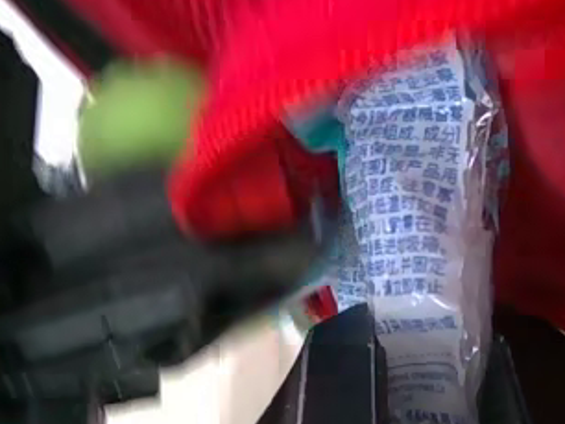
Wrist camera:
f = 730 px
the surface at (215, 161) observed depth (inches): 3.2
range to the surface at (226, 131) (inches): 3.0
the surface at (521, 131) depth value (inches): 3.3
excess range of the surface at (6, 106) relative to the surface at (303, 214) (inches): 2.0
